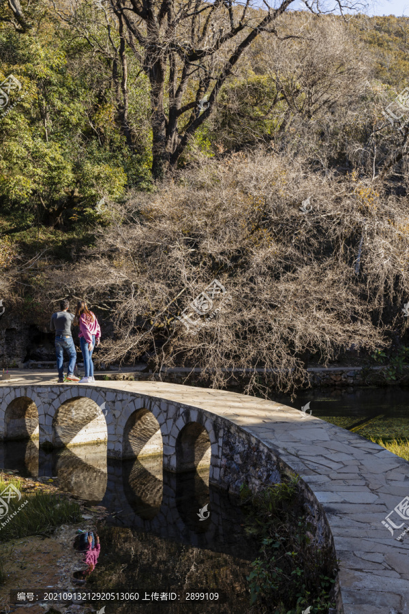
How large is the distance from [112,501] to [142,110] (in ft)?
48.3

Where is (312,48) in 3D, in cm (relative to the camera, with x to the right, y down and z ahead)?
(355, -851, 1723)

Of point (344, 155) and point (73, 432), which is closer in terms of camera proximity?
point (73, 432)

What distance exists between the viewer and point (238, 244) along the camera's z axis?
34.1 feet

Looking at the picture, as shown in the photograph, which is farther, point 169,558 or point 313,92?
point 313,92

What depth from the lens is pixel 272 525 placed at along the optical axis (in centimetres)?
555

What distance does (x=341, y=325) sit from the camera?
969 cm

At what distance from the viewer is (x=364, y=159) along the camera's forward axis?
15.1 metres

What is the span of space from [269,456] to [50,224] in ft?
48.1

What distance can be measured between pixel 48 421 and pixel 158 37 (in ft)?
37.7

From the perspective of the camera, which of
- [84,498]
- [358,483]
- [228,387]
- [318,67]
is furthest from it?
[318,67]

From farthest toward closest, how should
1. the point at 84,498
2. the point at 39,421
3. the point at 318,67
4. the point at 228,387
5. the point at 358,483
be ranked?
the point at 318,67 → the point at 228,387 → the point at 39,421 → the point at 84,498 → the point at 358,483

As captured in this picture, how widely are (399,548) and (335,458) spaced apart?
1.92 metres

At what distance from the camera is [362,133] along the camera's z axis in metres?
16.6

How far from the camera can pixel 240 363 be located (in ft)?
35.6

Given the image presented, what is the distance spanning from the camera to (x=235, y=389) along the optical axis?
13.5m

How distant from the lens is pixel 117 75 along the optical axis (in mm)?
17859

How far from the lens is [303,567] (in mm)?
4191

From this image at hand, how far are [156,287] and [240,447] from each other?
13.9ft

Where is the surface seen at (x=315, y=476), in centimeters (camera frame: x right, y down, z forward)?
(106, 162, 500)

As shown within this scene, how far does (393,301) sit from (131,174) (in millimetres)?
8668

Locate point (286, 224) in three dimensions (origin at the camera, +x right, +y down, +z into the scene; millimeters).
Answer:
(1706, -1720, 10883)
